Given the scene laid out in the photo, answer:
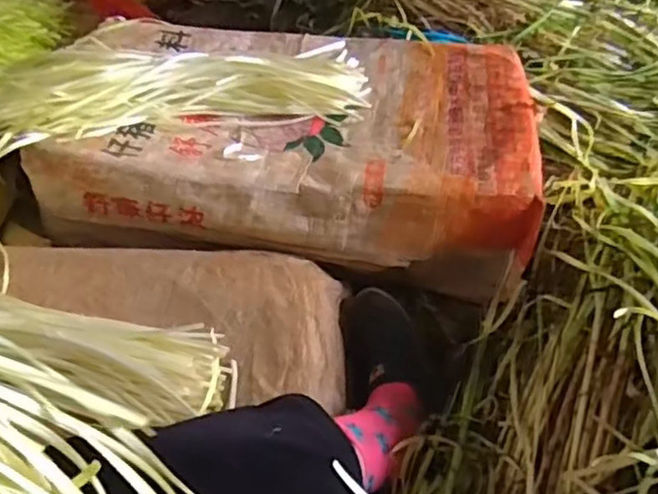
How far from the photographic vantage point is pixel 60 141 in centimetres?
83.4

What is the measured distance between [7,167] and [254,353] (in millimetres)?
474

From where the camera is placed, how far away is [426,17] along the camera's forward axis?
42.82 inches

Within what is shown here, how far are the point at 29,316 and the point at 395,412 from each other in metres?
0.402

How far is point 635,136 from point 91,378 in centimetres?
91.8

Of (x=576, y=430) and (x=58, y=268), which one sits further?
(x=58, y=268)

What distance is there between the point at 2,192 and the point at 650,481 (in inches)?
33.07

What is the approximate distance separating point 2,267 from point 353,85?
529 millimetres

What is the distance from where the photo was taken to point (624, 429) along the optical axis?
1.936ft

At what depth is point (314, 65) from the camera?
97.0 centimetres

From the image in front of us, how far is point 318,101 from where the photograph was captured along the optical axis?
939 millimetres

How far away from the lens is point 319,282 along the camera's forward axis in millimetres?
794

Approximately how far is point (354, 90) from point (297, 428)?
53.5 cm

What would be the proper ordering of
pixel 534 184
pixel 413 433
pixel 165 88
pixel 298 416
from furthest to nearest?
pixel 165 88
pixel 534 184
pixel 413 433
pixel 298 416

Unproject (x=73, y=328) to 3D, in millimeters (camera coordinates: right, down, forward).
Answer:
(-273, 87, 690)

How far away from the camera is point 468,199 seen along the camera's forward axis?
78.7 cm

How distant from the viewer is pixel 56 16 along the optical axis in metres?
1.292

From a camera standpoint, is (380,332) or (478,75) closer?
(380,332)

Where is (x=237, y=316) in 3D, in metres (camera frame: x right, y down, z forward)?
(-0.104, 0.079, 0.743)

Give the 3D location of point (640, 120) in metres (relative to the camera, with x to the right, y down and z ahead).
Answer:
(0.504, -0.204, 1.095)

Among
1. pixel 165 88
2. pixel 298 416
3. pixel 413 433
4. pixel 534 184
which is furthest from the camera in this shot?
pixel 165 88

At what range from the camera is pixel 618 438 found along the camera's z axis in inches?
23.14

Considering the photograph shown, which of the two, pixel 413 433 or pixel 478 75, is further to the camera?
pixel 478 75
